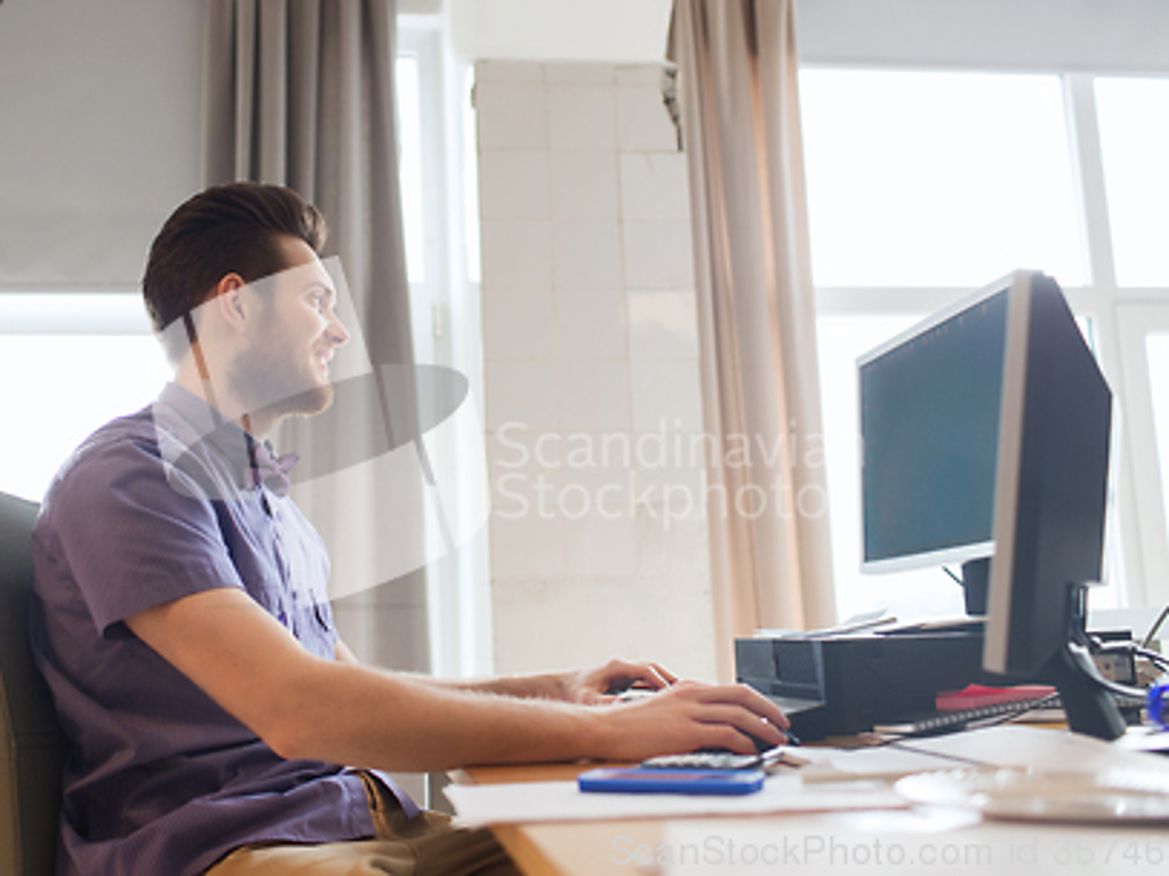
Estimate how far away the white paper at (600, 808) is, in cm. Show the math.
Opposite edges: (453, 805), (892, 790)
Actual size: about 27.8 cm
Size in pixels = sqrt((892 - 453)^2 + (805 - 790)^2) = 439 px
Focal length: about 1040 px
Distance from the camera = focal length * actual size / size in pixels = 1040 * 27.8 / 439 = 65.9 cm
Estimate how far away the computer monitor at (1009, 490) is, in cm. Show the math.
Opposite edges: (1055, 281), (1073, 728)
Actual size: about 37.8 cm
Size in pixels = sqrt((1073 - 1055)^2 + (728 - 281)^2) = 447 px
Distance from the camera = focal length * actual size / size in pixels = 1040 * 37.8 / 447 = 87.9 cm
